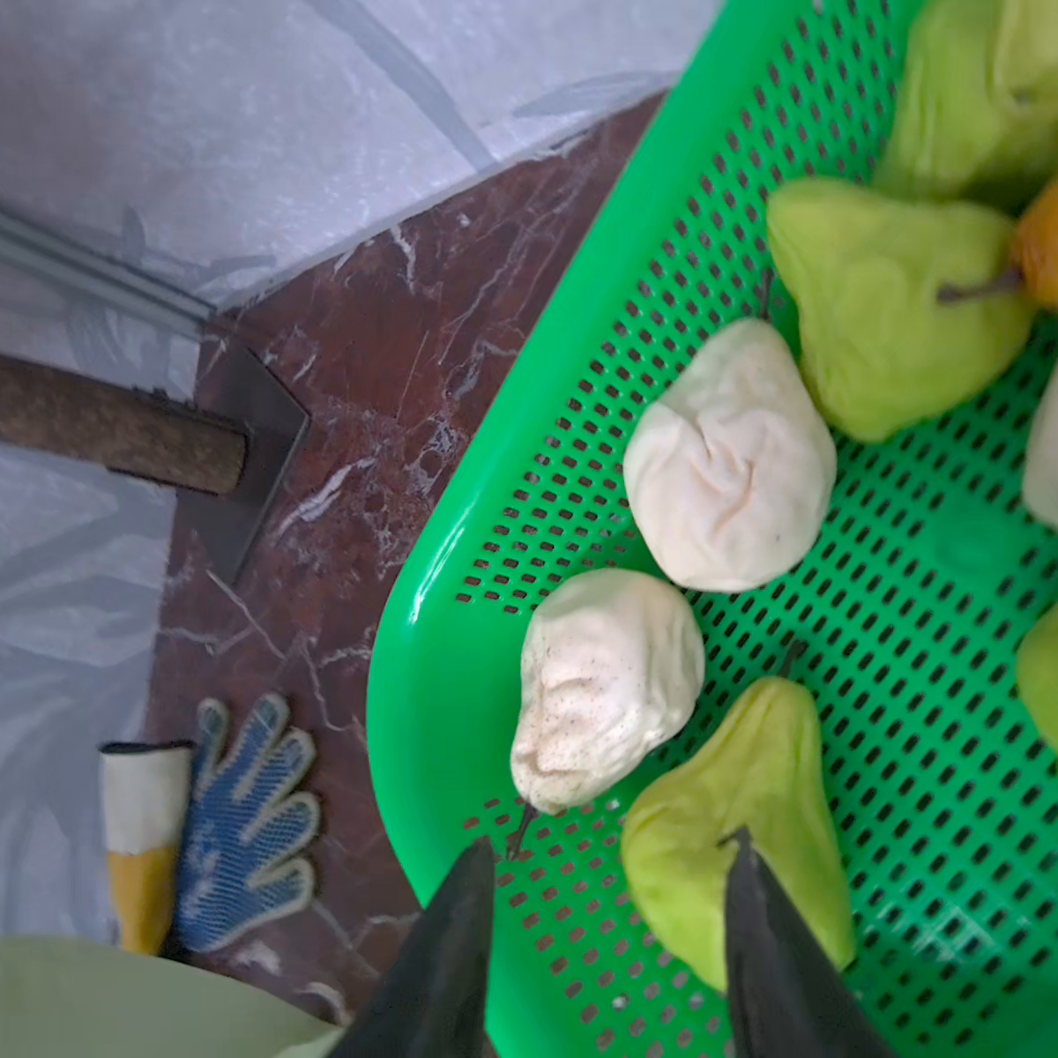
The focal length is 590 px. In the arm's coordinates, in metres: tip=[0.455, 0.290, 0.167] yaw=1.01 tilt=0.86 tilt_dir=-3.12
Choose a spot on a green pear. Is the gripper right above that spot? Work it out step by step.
Green pear: at (750, 780)
Spot straight below the gripper: (788, 783)
Error right in the image ≈ -0.011 m
Error up in the image ≈ 0.000 m
Image right, in the arm's axes = (cos(yaw), sin(yaw)) = (cos(1.01), sin(1.01)) = (0.532, 0.847)
Image up, in the arm's axes = (-sin(yaw), cos(yaw)) = (-0.847, 0.532)
Move = error right × image right + error up × image up = -0.011 × (0.532, 0.847) + 0.000 × (-0.847, 0.532) = (-0.006, -0.009) m
Target = tip + move = (0.455, 0.290) + (-0.006, -0.009) = (0.449, 0.281) m
Distance to move = √((-0.006)² + (-0.009)²) = 0.011 m
Lined up (within 0.02 m)? 0.011 < 0.02, so yes
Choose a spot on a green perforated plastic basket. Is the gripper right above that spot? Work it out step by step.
Green perforated plastic basket: at (1039, 942)
Spot straight below the gripper: (788, 783)
Error right in the image ≈ 0.056 m
Error up in the image ≈ -0.045 m
Image right, in the arm's axes = (cos(yaw), sin(yaw)) = (cos(1.01), sin(1.01)) = (0.532, 0.847)
Image up, in the arm's axes = (-sin(yaw), cos(yaw)) = (-0.847, 0.532)
Move = error right × image right + error up × image up = 0.056 × (0.532, 0.847) + (-0.045) × (-0.847, 0.532) = (0.068, 0.023) m
Target = tip + move = (0.455, 0.290) + (0.068, 0.023) = (0.523, 0.313) m
Distance to move = √(0.068² + 0.023²) = 0.072 m
Lined up (within 0.02 m)? 0.072 ≥ 0.02, so no
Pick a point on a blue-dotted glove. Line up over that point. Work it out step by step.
Blue-dotted glove: at (245, 879)
Spot straight below the gripper: (788, 783)
Error right in the image ≈ -0.378 m
Error up in the image ≈ -0.096 m
Image right, in the arm's axes = (cos(yaw), sin(yaw)) = (cos(1.01), sin(1.01)) = (0.532, 0.847)
Image up, in the arm's axes = (-sin(yaw), cos(yaw)) = (-0.847, 0.532)
Move = error right × image right + error up × image up = -0.378 × (0.532, 0.847) + (-0.096) × (-0.847, 0.532) = (-0.120, -0.371) m
Target = tip + move = (0.455, 0.290) + (-0.120, -0.371) = (0.335, -0.081) m
Distance to move = √((-0.120)² + (-0.371)²) = 0.390 m
Lined up already (within 0.02 m)? 0.390 ≥ 0.02, so no
